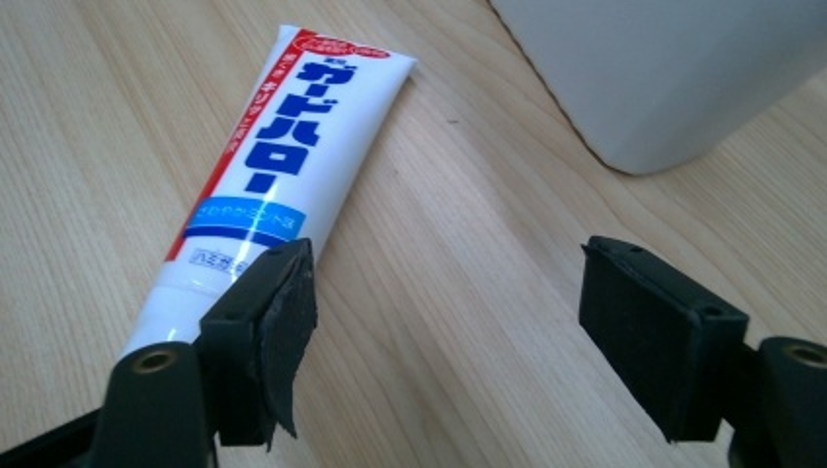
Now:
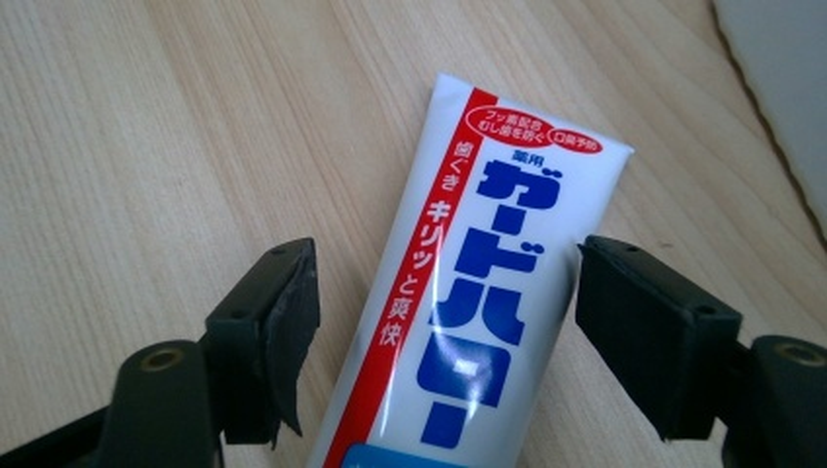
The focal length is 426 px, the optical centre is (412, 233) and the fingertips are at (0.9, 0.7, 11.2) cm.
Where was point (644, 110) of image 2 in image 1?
[434, 43]
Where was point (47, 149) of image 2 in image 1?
out of view
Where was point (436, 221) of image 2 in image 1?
[266, 91]
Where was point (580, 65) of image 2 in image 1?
[388, 20]
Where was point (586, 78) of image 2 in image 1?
[393, 28]
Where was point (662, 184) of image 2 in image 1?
[449, 85]
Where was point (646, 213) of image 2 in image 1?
[438, 104]
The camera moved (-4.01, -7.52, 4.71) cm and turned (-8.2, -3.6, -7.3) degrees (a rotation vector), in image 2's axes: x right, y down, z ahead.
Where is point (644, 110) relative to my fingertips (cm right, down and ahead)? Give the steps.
Match in image 1: (434, 43)
Lens distortion: small
Corrected for the turn = (434, 43) rotated by (8.2, 3.6, 7.3) degrees = (494, -31)
Shift in x = 494 − 644 = -150 px
Pixels from centre = 494 − 412 = 82 px
Depth = (focal length × move right − pixels from centre × move ahead) / shift = (426 × (-4.01) − 82 × 4.71) / (-150) = (-1708.26 − 386.22) / (-150) = -2094.48 / (-150) = 14.0 cm
Right of the camera = (x − centre x) × depth / focal length = (644 − 412) × 14.0 / 426 = 7.6 cm
Down from the camera = (y − centre y) × depth / focal length = (110 − 233) × 14.0 / 426 = -4.0 cm
From the fingertips = (right, down, depth) − fingertips = (7.6, -4.0, 14.0) − (0.9, 0.7, 11.2) = (6.7, -4.7, 2.8) cm
Between the fingers? no
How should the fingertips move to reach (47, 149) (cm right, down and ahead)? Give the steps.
Match in image 1: out of view, so can't triangulate
Depth by eye ≈ 12.1 cm
Right of the camera = (x − centre x) × depth / focal length = (47 − 412) × 12.1 / 426 = -10.4 cm
Down from the camera = (y − centre y) × depth / focal length = (149 − 233) × 12.1 / 426 = -2.4 cm
From the fingertips = (right, down, depth) − fingertips = (-10.4, -2.4, 12.1) − (0.9, 0.7, 11.2) = (-11.3, -3.1, 0.9) cm
Between the fingers? no
